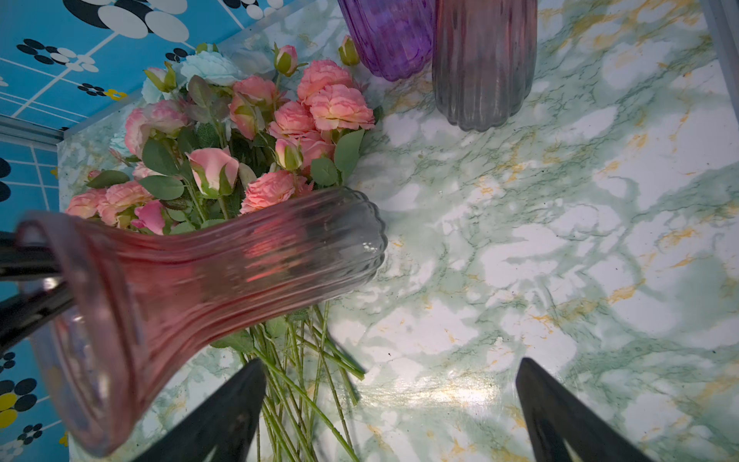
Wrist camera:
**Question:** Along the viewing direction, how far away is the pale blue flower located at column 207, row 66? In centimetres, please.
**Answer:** 29.8 centimetres

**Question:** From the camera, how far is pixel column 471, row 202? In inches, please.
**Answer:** 12.0 inches

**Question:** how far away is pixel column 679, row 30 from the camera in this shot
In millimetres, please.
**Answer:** 257 millimetres

